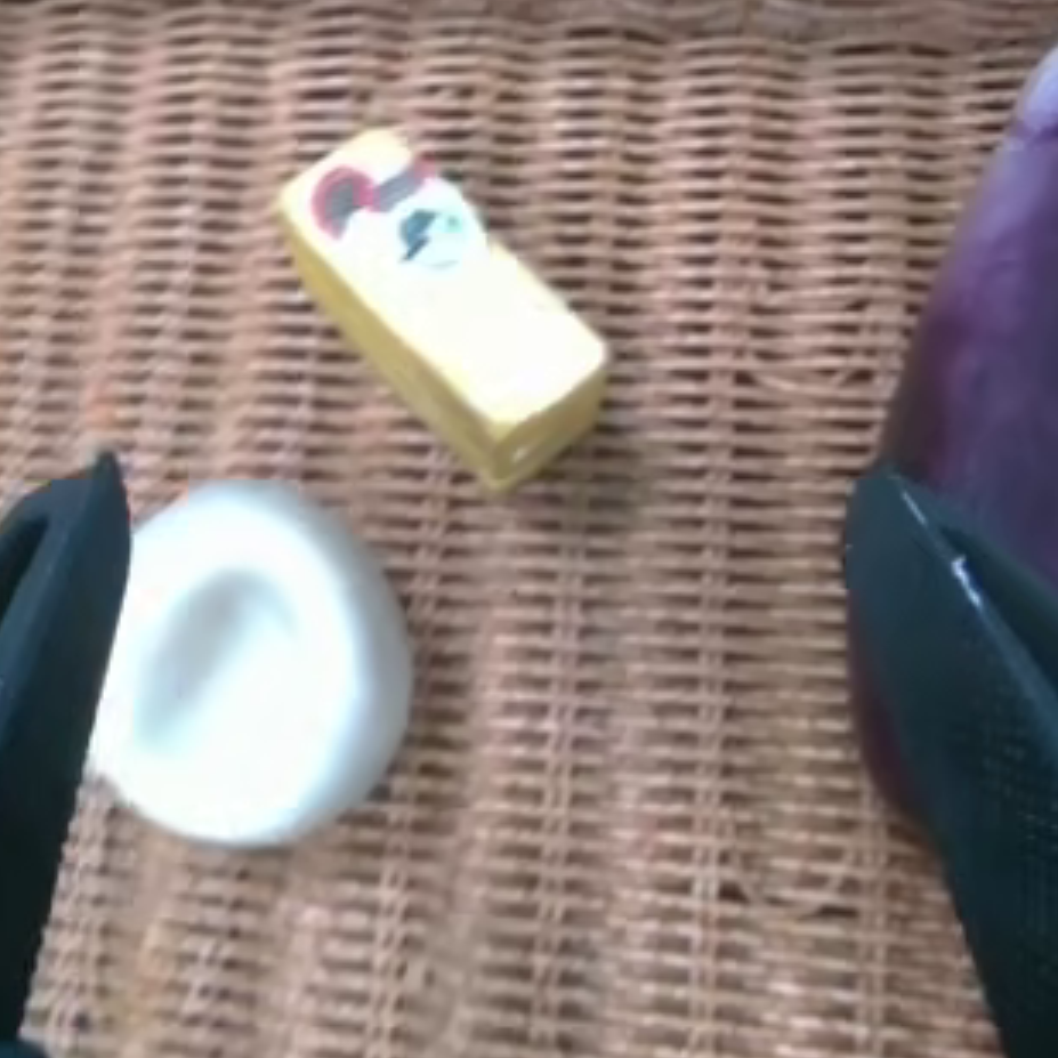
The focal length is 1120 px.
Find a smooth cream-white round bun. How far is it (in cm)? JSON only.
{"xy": [251, 717], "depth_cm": 18.7}
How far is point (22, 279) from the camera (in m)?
0.239
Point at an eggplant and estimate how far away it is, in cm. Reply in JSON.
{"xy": [1011, 433], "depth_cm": 18.0}
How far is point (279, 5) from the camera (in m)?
0.250
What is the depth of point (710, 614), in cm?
21.6
